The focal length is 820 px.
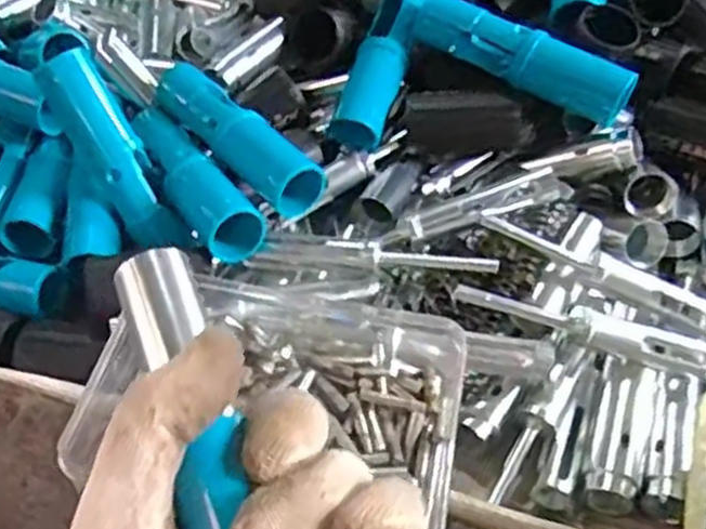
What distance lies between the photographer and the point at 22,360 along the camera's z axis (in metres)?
0.38

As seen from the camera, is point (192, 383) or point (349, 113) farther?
point (349, 113)

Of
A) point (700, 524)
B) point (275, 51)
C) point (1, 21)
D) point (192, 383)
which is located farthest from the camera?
point (1, 21)

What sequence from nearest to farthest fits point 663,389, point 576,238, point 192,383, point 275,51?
point 192,383
point 663,389
point 576,238
point 275,51

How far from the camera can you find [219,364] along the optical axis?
207mm

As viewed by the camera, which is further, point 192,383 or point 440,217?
point 440,217

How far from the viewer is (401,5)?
0.49m

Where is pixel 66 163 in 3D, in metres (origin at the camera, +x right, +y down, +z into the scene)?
(-0.159, -0.056, 0.441)

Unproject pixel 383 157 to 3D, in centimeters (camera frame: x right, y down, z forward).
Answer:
(1.7, -6.1, 46.8)

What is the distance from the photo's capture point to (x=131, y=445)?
19.9cm

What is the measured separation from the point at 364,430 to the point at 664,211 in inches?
8.36

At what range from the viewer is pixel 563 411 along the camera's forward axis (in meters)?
0.38

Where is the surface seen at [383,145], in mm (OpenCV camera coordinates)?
(17, -67, 468)

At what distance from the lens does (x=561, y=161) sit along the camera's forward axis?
18.15 inches

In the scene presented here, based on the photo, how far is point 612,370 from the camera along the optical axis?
395 mm

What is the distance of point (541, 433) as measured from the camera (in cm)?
37.8

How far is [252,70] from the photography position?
472 millimetres

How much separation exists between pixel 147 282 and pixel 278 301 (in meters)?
0.15

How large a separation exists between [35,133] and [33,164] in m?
0.03

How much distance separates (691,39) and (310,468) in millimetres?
411

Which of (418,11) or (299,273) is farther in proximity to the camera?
(418,11)

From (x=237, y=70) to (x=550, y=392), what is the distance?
0.25 m

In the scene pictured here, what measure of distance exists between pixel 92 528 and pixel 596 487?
236mm
